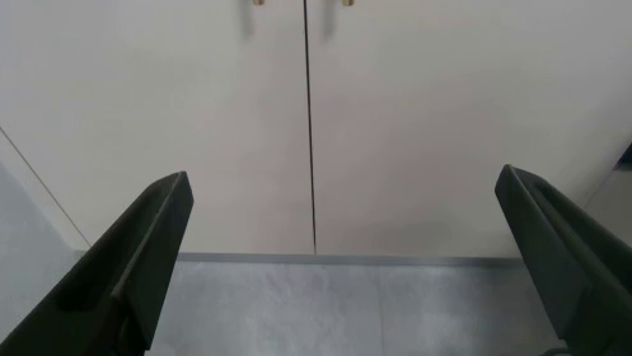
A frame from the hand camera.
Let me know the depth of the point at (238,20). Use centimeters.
42.8 centimeters.
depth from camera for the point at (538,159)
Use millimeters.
559 millimeters.
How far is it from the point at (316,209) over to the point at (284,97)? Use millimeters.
215 millimeters.
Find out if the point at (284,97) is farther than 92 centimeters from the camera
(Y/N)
N.
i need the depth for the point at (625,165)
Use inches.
22.3 inches.
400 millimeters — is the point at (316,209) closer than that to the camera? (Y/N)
N.
